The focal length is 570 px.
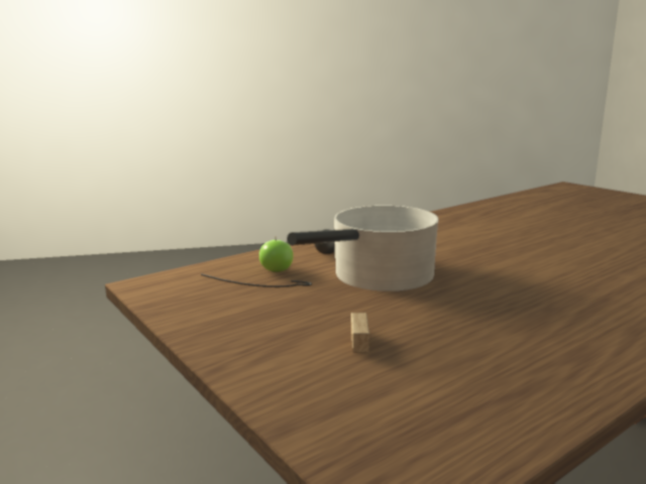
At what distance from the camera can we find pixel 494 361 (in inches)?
31.25

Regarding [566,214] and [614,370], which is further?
[566,214]

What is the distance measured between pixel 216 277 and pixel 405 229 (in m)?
0.403

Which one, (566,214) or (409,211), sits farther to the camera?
(566,214)

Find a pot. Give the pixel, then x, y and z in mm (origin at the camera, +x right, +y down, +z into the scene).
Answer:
(380, 250), at (103, 15, 1021)

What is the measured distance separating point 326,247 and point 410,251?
0.802ft

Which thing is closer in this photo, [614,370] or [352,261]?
[614,370]

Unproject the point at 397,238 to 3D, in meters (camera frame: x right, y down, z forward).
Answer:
(0.133, -0.006, 1.012)

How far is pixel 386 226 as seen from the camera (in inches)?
47.49

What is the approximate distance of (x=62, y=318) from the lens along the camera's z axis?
261.5 centimetres

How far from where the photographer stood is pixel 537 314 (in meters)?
0.941

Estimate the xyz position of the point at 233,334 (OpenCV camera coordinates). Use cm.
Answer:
(-14.0, 14.4, 88.5)

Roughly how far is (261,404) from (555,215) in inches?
44.81

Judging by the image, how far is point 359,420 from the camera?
665mm

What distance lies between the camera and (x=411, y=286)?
1.051 metres

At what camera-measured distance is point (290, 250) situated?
44.55 inches

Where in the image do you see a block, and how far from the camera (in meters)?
[359,333], 0.812 meters

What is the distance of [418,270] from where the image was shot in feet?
3.440

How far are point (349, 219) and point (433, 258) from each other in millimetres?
197
